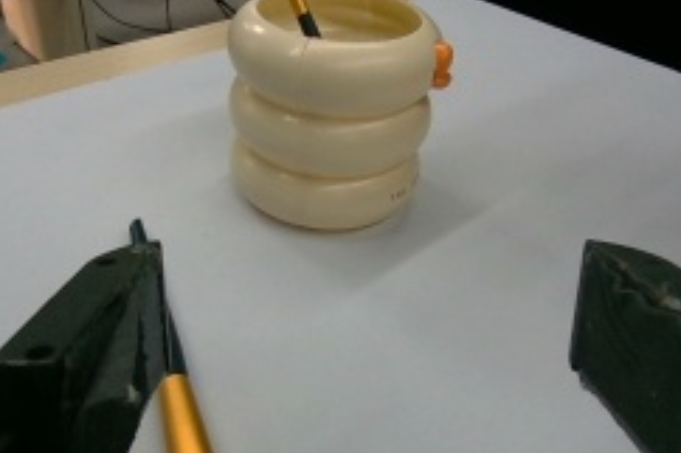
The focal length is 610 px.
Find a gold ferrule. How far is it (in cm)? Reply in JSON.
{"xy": [189, 448], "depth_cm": 20.6}
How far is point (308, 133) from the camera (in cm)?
27.8
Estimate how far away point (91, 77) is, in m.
0.476
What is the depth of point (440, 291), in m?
0.290
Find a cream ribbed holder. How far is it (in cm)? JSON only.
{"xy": [330, 97], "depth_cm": 26.3}
